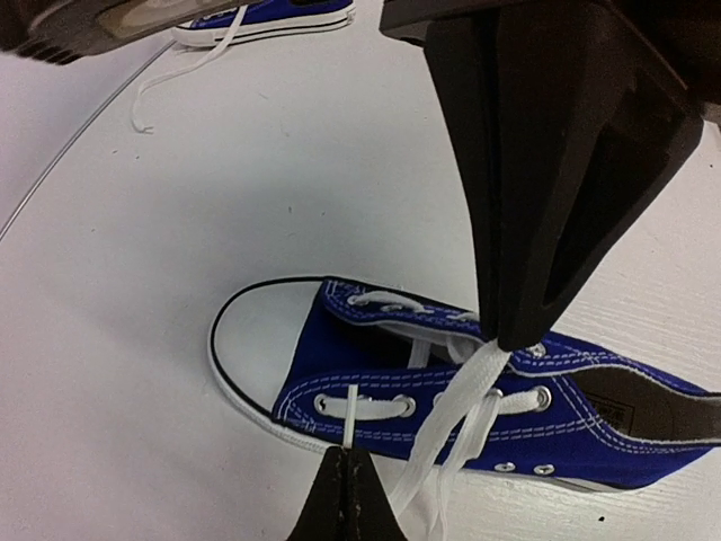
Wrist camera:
1. What depth would a depth sensor at the camera report for the spot at pixel [507, 283] (inches)? Return JSON.
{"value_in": 3.2}
2. Give an estimate of the distance between the spot at pixel [684, 286] and the spot at pixel [148, 337]. I need it in inches. Return JSON.
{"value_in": 14.4}
3. Compute the depth of the spot at pixel [684, 286] in camera coordinates. I need it in inches. Return JSON.
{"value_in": 7.6}
4. Which of these two is further from the camera: the spot at pixel [295, 338], the spot at pixel [126, 393]? Return JSON.
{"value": "spot at pixel [126, 393]"}
5. Depth estimate for the spot at pixel [515, 228], please. I need it in inches. Return JSON.
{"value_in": 2.9}
6. Distance from camera to the spot at pixel [148, 337] minus distance to the spot at pixel [542, 241]: what is it (inches)? Return JSON.
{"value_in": 6.1}
7. How far is it from the spot at pixel [515, 228] over to the spot at pixel [126, 393] (inches)? Return JSON.
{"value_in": 9.4}
